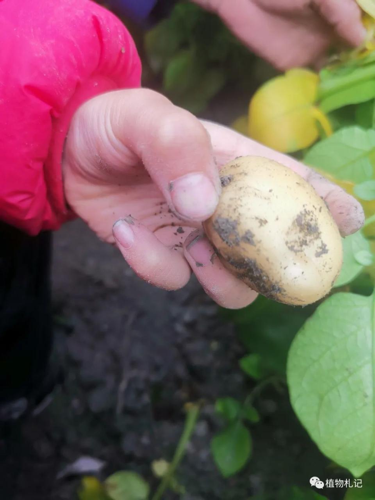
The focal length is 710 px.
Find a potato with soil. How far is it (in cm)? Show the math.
Position in the image: (275, 232)
Endpoints: (226, 164), (321, 297)
Span in the image = sqrt((321 - 226)**2 + (297 - 164)**2) = 163 px
Actual span ~ 4.9 cm
Distance = focal length * actual span / span in the image = 710 * 4.9 / 163 = 21.3 cm
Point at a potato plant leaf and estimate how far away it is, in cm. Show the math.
Position in the image: (286, 111)
Endpoints: (272, 147), (305, 69)
Span in the image = sqrt((305 - 272)**2 + (147 - 69)**2) = 85 px
Actual span ~ 3.4 cm
Distance = focal length * actual span / span in the image = 710 * 3.4 / 85 = 28.4 cm
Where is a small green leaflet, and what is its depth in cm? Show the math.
Position in the image: (231, 448)
Endpoints: (224, 476), (239, 420)
Span in the image = sqrt((239 - 224)**2 + (476 - 420)**2) = 58 px
Actual span ~ 2.6 cm
Distance = focal length * actual span / span in the image = 710 * 2.6 / 58 = 31.8 cm
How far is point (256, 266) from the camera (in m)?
0.22
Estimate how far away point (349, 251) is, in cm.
24.0
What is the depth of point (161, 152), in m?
0.20
